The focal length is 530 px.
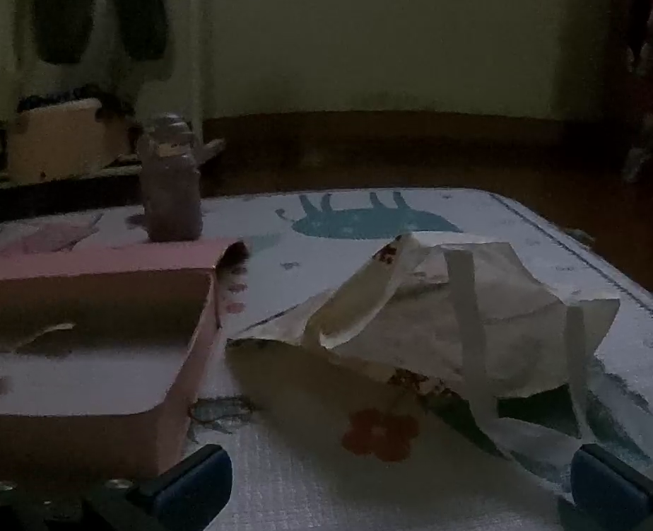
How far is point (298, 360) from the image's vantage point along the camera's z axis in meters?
0.465

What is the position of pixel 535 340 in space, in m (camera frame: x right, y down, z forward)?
(0.146, 0.051, 0.347)

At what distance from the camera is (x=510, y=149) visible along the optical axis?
5.124 feet

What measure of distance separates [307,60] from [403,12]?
345mm

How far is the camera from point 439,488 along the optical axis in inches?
12.27

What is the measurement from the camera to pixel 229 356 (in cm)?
47.6

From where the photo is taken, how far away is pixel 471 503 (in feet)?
0.973

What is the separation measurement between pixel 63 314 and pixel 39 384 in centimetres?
10.5

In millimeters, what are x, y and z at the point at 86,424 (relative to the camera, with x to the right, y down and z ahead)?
(-155, 95, 299)

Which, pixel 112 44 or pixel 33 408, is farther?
pixel 112 44

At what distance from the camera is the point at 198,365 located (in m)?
0.424

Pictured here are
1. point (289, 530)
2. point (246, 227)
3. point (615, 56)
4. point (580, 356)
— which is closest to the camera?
point (289, 530)

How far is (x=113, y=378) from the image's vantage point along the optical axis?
43.5 cm

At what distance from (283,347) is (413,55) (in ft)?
4.569

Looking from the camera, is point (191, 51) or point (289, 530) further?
point (191, 51)

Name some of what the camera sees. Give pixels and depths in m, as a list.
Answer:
- pink cardboard box (54, 340): 0.495 m

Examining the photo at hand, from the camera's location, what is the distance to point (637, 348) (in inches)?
17.92

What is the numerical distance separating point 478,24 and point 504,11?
110mm
